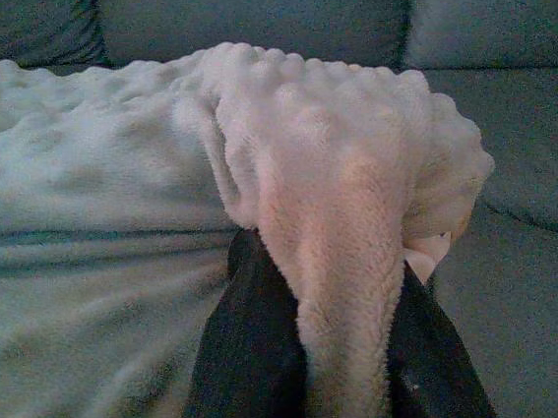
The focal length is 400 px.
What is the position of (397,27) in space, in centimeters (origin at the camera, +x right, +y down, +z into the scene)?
(18.2, -28.0, 60.2)

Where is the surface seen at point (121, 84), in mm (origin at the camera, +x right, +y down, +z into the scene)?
(-63, -50, 158)

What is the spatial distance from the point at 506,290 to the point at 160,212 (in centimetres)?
33.0

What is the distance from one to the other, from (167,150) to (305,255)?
0.185 feet

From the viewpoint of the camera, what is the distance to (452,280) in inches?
13.55

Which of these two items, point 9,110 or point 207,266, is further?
point 9,110

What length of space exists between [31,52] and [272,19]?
434mm

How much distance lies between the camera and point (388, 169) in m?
0.070

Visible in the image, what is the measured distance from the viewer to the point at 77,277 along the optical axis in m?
0.094

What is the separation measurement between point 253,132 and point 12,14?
793mm

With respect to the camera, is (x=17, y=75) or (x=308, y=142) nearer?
(x=308, y=142)

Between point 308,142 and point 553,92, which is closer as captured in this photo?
point 308,142

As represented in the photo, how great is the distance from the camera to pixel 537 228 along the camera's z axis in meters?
0.379

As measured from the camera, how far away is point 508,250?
36.0 centimetres

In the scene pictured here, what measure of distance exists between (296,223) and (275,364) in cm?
2.2

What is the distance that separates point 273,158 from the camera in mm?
71

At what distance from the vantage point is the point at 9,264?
0.305 ft

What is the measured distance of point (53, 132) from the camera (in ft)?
0.388

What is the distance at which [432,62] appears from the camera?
611mm

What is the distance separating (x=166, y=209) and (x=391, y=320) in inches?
2.46

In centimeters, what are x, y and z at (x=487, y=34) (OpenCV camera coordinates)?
(30.5, -25.5, 57.0)

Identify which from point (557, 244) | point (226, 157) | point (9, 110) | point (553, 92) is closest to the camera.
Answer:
point (226, 157)

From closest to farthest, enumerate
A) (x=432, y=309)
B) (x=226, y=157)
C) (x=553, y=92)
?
(x=432, y=309) < (x=226, y=157) < (x=553, y=92)
